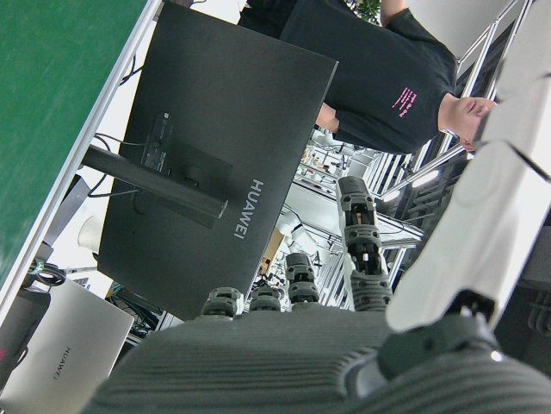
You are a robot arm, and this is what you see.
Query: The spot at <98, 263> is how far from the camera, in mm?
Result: around 796 mm
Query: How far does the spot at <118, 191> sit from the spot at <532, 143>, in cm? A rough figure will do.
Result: around 74 cm
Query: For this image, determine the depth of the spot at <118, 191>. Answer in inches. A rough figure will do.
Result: around 29 in
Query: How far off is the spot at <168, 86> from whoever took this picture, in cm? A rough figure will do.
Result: around 68 cm
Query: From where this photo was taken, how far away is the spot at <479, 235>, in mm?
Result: around 70 mm
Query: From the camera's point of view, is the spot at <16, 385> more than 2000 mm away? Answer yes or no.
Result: no
